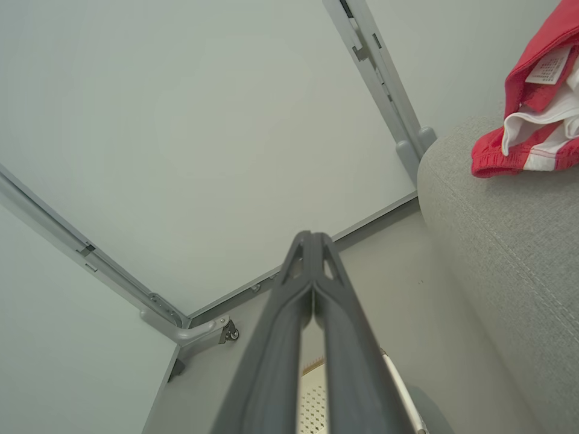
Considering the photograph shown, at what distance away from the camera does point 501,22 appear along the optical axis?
62.5cm

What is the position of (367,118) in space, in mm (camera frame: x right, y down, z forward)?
(199, -253, 749)

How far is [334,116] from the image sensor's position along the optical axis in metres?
0.750

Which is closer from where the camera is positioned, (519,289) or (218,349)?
(519,289)

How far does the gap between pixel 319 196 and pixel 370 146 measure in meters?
0.195

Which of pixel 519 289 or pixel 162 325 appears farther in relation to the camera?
pixel 162 325

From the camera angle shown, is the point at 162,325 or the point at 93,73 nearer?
the point at 93,73

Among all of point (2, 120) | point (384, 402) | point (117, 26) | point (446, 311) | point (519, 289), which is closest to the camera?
point (384, 402)

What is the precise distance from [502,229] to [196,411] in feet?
2.979

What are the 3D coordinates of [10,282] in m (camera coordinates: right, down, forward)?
(-0.646, 0.152, 0.687)

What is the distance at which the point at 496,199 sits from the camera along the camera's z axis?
29.4 cm

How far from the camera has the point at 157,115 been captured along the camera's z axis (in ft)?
2.498

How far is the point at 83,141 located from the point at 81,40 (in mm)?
249

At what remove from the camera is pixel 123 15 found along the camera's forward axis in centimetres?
65.4

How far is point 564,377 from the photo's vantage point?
0.643 ft

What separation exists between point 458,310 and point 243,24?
770 millimetres

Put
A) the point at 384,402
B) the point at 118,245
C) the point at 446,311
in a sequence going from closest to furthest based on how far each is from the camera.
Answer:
the point at 384,402 → the point at 446,311 → the point at 118,245

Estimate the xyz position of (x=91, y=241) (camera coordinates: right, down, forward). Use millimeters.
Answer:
(-626, 78, 950)

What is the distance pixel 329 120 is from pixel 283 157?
156mm

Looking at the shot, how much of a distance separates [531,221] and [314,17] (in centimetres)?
62.5

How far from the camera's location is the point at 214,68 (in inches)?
27.79

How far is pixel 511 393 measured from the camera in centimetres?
43.4

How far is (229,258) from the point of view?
97.5 cm
